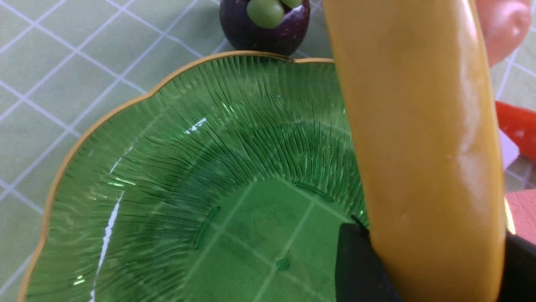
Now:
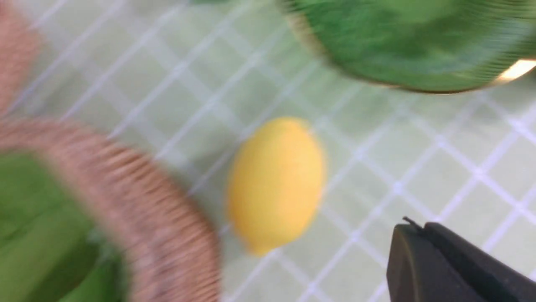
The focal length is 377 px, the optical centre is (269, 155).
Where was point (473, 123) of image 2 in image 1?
out of view
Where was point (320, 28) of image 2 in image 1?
out of view
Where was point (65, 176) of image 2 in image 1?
out of view
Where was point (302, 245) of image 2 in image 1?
out of view
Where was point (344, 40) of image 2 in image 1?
out of view
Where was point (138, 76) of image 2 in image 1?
out of view
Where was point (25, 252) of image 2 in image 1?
out of view
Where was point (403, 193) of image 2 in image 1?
out of view
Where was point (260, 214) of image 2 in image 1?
out of view
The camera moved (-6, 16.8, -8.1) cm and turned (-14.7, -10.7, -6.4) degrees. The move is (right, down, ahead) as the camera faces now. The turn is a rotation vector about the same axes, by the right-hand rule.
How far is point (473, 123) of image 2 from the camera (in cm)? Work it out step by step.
In image 1: out of view, so can't triangulate
Estimated depth ≈ 29.6 cm
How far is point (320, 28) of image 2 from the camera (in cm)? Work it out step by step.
In image 1: out of view, so can't triangulate
Estimated depth ≈ 29.9 cm
